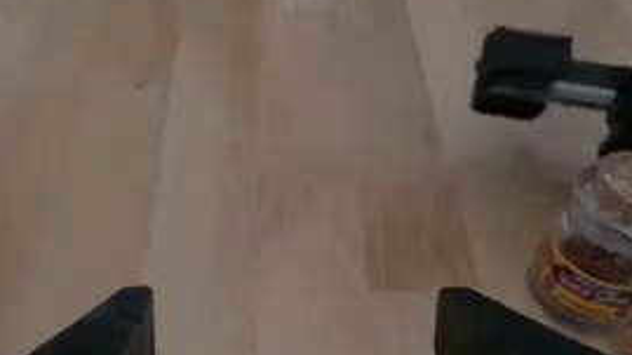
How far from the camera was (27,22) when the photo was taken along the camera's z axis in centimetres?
40.7

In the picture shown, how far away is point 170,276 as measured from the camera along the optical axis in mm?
295

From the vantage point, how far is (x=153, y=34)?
41.2cm

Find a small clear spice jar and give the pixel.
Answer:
(604, 240)

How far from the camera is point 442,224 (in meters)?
0.337

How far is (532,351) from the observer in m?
0.085

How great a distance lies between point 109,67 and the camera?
0.386m

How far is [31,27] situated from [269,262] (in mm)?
204

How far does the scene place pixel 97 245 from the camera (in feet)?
0.985

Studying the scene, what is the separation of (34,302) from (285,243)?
4.06 inches

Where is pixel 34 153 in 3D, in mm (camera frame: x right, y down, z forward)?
(-128, -11, 332)

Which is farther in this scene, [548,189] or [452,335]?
[548,189]

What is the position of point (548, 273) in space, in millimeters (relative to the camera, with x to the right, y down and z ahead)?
(88, 37, 302)

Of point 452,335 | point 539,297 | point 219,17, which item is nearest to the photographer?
point 452,335

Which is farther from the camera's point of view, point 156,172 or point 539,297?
point 156,172

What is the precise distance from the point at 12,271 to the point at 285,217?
0.114 metres

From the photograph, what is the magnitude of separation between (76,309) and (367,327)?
0.361 feet

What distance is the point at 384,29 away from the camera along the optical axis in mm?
444
